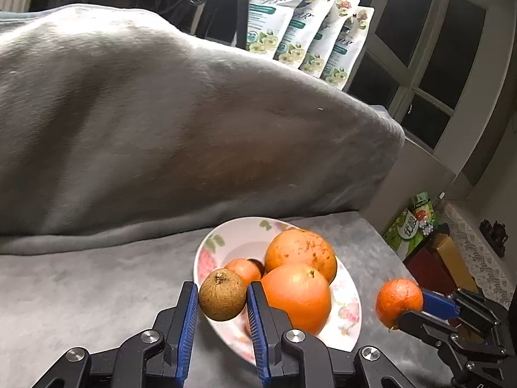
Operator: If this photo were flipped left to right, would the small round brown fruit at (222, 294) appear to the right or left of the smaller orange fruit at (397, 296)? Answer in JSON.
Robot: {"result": "right"}
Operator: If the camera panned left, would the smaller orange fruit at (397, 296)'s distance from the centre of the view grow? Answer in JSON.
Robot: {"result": "yes"}
